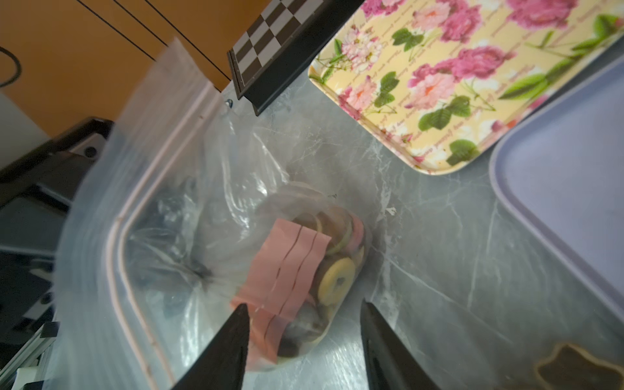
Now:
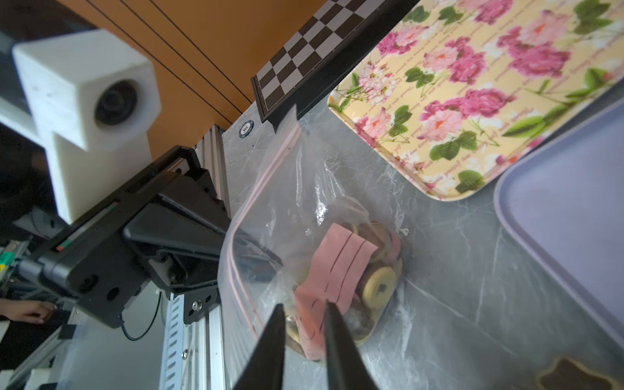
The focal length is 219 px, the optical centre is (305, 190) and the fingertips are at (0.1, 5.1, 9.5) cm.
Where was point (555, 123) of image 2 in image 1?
[559, 80]
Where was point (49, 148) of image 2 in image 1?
out of view
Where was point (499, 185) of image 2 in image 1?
[494, 154]
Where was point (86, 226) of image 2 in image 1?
out of view
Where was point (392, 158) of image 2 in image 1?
[378, 131]
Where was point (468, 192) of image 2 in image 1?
[461, 164]
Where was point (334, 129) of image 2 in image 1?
[317, 103]
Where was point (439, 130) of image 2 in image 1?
[429, 96]
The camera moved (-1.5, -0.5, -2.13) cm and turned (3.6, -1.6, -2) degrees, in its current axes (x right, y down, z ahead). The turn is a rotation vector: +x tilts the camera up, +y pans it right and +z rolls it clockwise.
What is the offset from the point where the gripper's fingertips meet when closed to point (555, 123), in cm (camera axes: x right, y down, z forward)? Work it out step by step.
Match in image 1: (559, 80)
Lens distortion: small, but non-square pixels can throw off triangulation
Estimated depth ≈ 15.2 cm
Right of the camera ≈ 17.5 cm
Down from the camera ≈ -4.4 cm
From the fingertips = (right, down, depth) - fingertips = (17.5, -4.4, 15.2) - (0.1, 5.1, 9.5) = (17.4, -9.5, 5.7) cm
If I closed now, would that point be between the fingertips? no
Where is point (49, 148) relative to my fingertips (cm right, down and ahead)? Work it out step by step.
Match in image 1: out of view, so can't triangulate
Estimated depth ≈ 9.2 cm
Right of the camera ≈ -10.8 cm
Down from the camera ≈ -1.6 cm
From the fingertips = (right, down, depth) - fingertips = (-10.8, -1.6, 9.2) - (0.1, 5.1, 9.5) = (-10.9, -6.7, -0.3) cm
If I closed now, would that point be between the fingertips? no
